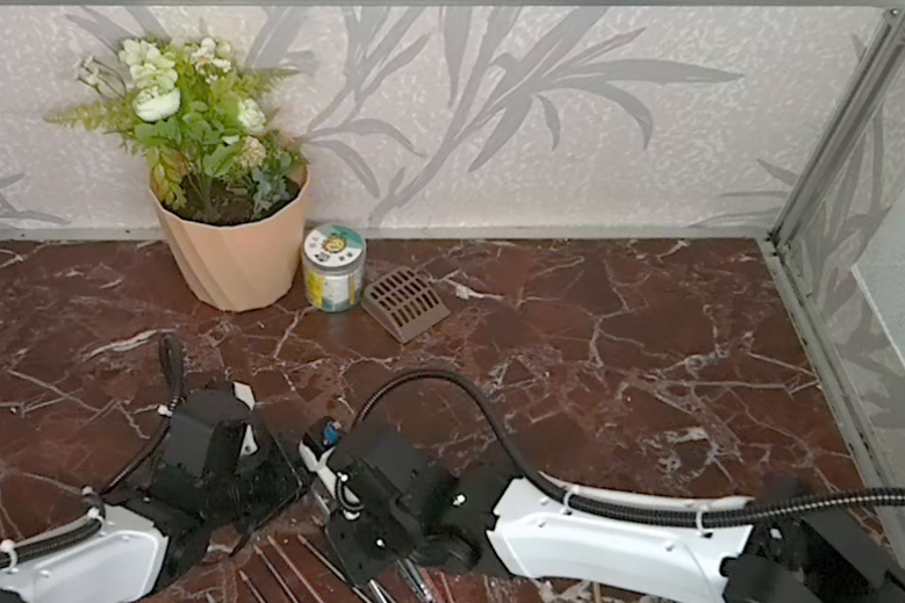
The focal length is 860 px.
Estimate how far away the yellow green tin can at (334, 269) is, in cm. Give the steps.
Edge pixels: (334, 225), (334, 313)
Physical size ≈ 11.5 cm
Size in the image = 313 − 225 = 88 px
Depth = focal length × physical size / size in the image = 860 × 11.5 / 88 = 112.4 cm
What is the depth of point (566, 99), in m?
1.106
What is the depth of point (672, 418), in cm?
104.6
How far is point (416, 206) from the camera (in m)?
1.238
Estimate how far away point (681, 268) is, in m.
1.202
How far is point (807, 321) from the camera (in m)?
1.189
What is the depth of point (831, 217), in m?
1.180
